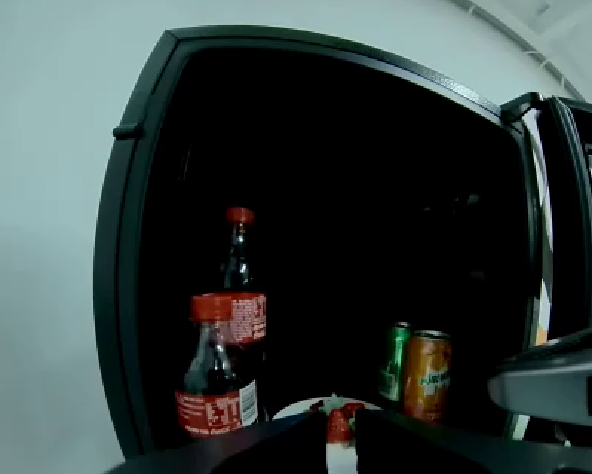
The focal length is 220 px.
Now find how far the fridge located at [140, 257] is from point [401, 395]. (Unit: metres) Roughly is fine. Somewhere around 0.30 m.
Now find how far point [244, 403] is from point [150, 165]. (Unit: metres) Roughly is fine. Somewhere around 0.16 m.
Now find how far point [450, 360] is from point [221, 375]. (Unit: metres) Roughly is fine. Somewhere around 0.23 m.
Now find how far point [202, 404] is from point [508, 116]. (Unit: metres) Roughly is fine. Somewhere around 0.36 m.
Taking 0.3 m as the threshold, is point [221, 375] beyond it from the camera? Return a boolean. False
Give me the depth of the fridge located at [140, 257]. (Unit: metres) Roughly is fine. 0.12 m.
